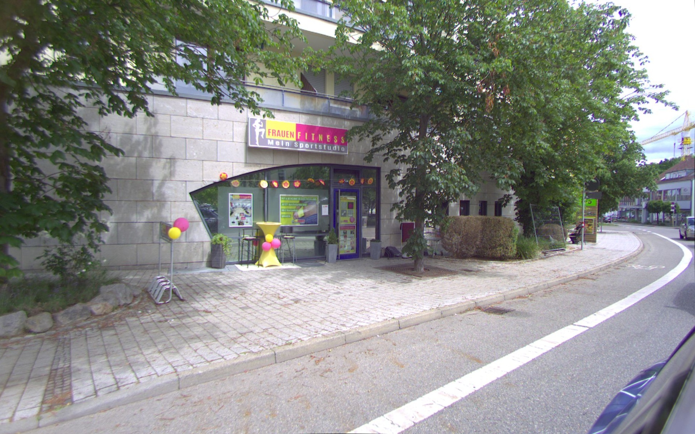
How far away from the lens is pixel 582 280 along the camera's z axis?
29.0 feet

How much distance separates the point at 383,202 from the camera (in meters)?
11.9

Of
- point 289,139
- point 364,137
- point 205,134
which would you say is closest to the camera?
point 205,134

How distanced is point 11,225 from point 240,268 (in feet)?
15.5

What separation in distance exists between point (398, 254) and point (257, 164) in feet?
17.9

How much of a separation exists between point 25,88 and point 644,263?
16165 mm

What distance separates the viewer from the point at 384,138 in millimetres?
11870

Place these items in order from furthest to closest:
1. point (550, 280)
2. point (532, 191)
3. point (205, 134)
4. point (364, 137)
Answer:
1. point (532, 191)
2. point (364, 137)
3. point (205, 134)
4. point (550, 280)

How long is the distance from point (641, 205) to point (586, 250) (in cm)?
7864

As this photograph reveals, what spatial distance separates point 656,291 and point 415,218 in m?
5.15

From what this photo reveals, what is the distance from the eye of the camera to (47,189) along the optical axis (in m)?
5.37

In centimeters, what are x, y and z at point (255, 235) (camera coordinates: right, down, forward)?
(-242, 61, 997)

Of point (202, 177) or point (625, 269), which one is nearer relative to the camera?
point (202, 177)

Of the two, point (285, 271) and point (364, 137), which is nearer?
point (285, 271)

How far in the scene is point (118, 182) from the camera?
8.51m

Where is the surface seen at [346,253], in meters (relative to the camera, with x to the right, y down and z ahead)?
(0.12, 1.23, 11.37)

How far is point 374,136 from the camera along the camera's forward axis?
1066 cm

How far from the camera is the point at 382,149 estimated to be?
38.9 ft

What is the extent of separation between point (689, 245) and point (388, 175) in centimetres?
1809

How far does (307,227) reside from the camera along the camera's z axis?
10759 mm

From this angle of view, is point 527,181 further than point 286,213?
Yes

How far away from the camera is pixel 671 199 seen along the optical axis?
188ft

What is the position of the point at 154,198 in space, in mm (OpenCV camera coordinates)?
(-4613, -339, 8793)
